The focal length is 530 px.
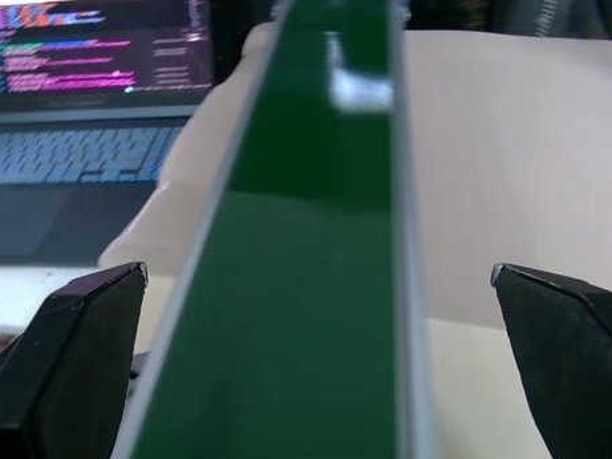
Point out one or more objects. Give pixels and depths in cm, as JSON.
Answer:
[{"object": "green conveyor", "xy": [320, 280], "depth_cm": 16.5}]

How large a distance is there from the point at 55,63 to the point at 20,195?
0.158m

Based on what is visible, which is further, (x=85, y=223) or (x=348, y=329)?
(x=85, y=223)

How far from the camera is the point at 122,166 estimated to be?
475mm

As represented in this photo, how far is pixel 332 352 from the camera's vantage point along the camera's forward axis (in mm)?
145

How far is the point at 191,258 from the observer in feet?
0.567

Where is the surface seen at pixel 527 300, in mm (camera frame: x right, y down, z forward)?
(40, 13, 96)

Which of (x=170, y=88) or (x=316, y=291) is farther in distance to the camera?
(x=170, y=88)

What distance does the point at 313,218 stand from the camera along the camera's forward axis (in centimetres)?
18.6

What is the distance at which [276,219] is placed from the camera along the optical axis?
186mm

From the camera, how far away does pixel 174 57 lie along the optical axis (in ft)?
1.700

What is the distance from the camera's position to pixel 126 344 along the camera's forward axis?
92 mm

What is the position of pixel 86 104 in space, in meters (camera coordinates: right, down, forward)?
(-0.222, -0.128, 0.530)

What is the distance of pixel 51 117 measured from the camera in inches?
21.05

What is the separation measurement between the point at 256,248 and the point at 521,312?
0.096 m

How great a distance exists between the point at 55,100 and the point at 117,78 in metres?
0.071

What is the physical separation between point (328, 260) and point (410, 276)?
1.03 inches

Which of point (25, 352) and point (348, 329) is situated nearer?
point (25, 352)
